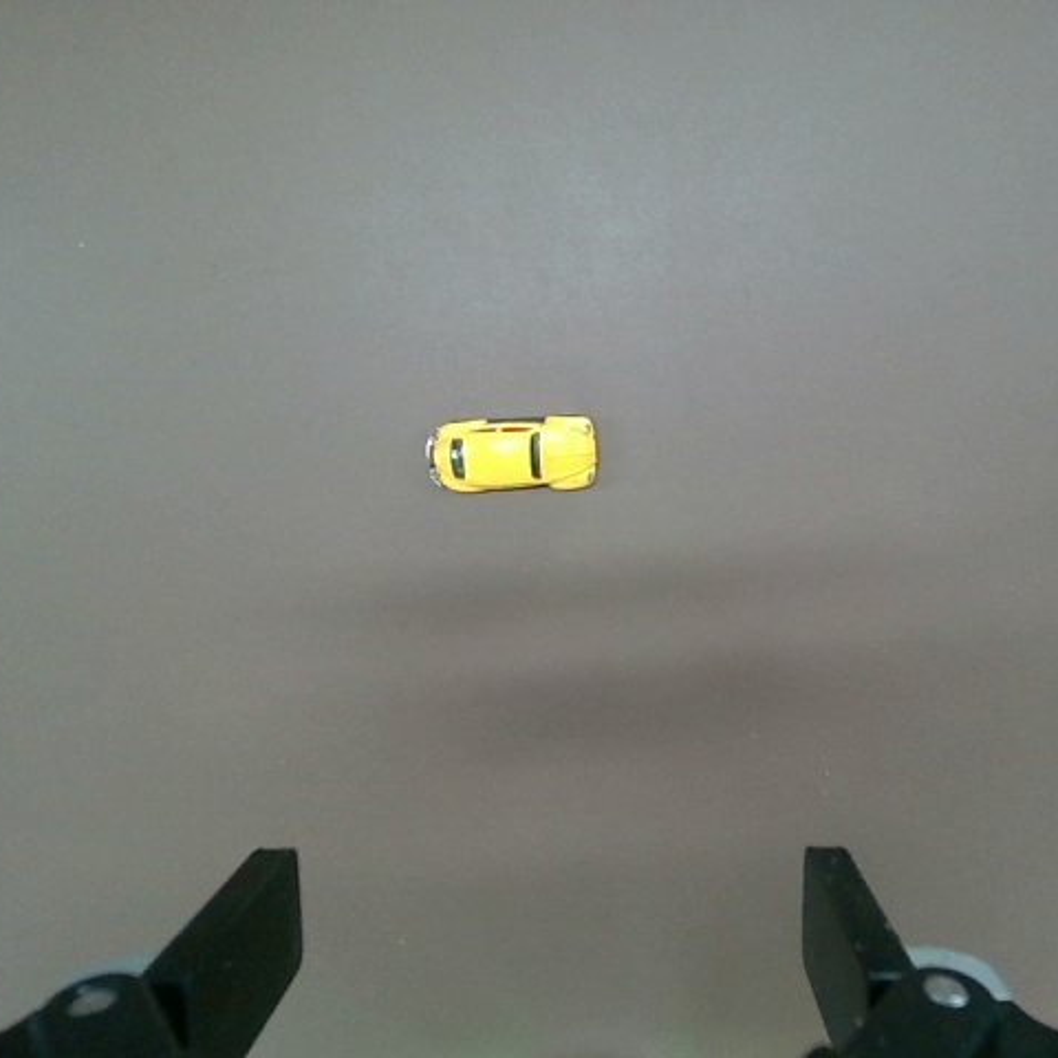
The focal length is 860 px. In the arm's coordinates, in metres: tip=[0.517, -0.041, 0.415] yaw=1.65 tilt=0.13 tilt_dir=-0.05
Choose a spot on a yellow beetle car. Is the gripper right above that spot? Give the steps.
Yellow beetle car: pixel (512, 455)
Going straight down, the gripper lands at: (603, 492)
Offset right in the picture ≈ -0.056 m
Offset up in the picture ≈ 0.031 m
Picture right, in the arm's axes = (cos(yaw), sin(yaw)) = (cos(1.65), sin(1.65)) = (-0.079, 0.997)
Picture up, in the arm's axes = (-sin(yaw), cos(yaw)) = (-0.997, -0.079)
Move = offset right × picture right + offset up × picture up = -0.056 × (-0.079, 0.997) + 0.031 × (-0.997, -0.079) = (-0.026, -0.058) m
New position = tip + move = (0.517, -0.041) + (-0.026, -0.058) = (0.491, -0.099) m
Length of the move = √((-0.026)² + (-0.058)²) = 0.064 m
Lined up (within 0.02 m)? 0.064 ≥ 0.02, so no
